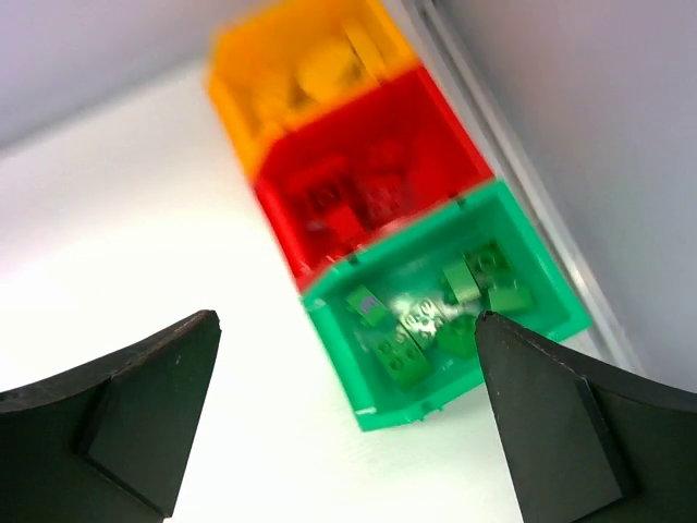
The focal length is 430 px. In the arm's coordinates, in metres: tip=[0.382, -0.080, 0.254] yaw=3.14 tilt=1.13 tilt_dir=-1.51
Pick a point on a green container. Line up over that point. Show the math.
Green container: pixel (400, 269)
Spot straight below the gripper: (386, 354)
Offset right in the image ≈ 0.013 m
Offset up in the image ≈ 0.071 m
Image right, in the arm's axes = (cos(yaw), sin(yaw)) = (cos(3.14), sin(3.14)) = (-1.000, 0.002)
Image up, in the arm's axes = (-sin(yaw), cos(yaw)) = (-0.002, -1.000)
Move = offset right * image right + offset up * image up = 0.013 * (-1.000, 0.002) + 0.071 * (-0.002, -1.000) = (-0.013, -0.071) m
Goal = tip + move = (0.382, -0.080) + (-0.013, -0.071) = (0.369, -0.151) m
Length of the move = sqrt((-0.013)^2 + (-0.071)^2) = 0.072 m
Already lined up (within 0.02 m)? 0.072 >= 0.02, so no
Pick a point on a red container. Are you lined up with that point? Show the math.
Red container: pixel (390, 155)
Spot straight below the gripper: (386, 354)
Offset right in the image ≈ 0.009 m
Offset up in the image ≈ 0.178 m
Image right, in the arm's axes = (cos(yaw), sin(yaw)) = (cos(3.14), sin(3.14)) = (-1.000, 0.002)
Image up, in the arm's axes = (-sin(yaw), cos(yaw)) = (-0.002, -1.000)
Move = offset right * image right + offset up * image up = 0.009 * (-1.000, 0.002) + 0.178 * (-0.002, -1.000) = (-0.009, -0.178) m
Goal = tip + move = (0.382, -0.080) + (-0.009, -0.178) = (0.373, -0.258) m
Length of the move = sqrt((-0.009)^2 + (-0.178)^2) = 0.178 m
Lined up (within 0.02 m)? 0.178 >= 0.02, so no
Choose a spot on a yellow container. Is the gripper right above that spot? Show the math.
Yellow container: pixel (301, 59)
Spot straight below the gripper: (386, 354)
Offset right in the image ≈ -0.074 m
Offset up in the image ≈ 0.284 m
Image right, in the arm's axes = (cos(yaw), sin(yaw)) = (cos(3.14), sin(3.14)) = (-1.000, 0.002)
Image up, in the arm's axes = (-sin(yaw), cos(yaw)) = (-0.002, -1.000)
Move = offset right * image right + offset up * image up = -0.074 * (-1.000, 0.002) + 0.284 * (-0.002, -1.000) = (0.073, -0.284) m
Goal = tip + move = (0.382, -0.080) + (0.073, -0.284) = (0.455, -0.364) m
Length of the move = sqrt(0.073^2 + (-0.284)^2) = 0.293 m
Lined up (within 0.02 m)? 0.293 >= 0.02, so no
